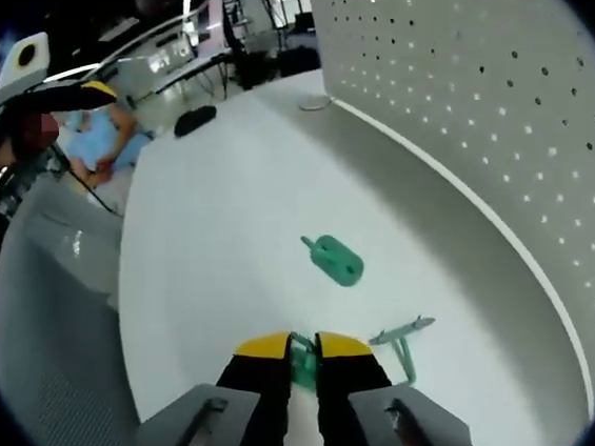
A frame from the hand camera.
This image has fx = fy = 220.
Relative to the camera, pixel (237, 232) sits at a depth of 20.6 centimetres.
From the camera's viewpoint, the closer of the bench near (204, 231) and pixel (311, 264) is pixel (311, 264).
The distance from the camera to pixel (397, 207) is 18.9 centimetres.
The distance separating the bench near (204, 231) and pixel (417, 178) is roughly 22.7 centimetres.
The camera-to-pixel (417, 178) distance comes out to 20.5 centimetres.
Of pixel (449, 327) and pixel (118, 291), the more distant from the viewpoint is pixel (118, 291).
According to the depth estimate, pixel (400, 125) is 23.0 centimetres from the camera.
